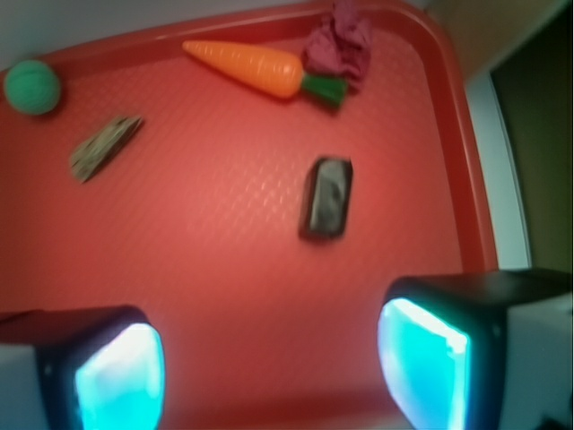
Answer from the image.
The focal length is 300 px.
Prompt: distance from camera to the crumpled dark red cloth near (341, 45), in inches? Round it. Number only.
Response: 7

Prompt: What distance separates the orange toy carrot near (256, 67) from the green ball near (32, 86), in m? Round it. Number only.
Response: 0.16

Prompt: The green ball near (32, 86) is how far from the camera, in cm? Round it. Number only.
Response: 19

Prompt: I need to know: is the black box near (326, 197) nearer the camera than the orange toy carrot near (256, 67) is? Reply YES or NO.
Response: YES.

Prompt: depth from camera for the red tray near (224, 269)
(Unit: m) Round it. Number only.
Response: 0.21

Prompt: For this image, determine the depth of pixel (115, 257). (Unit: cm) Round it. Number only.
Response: 21

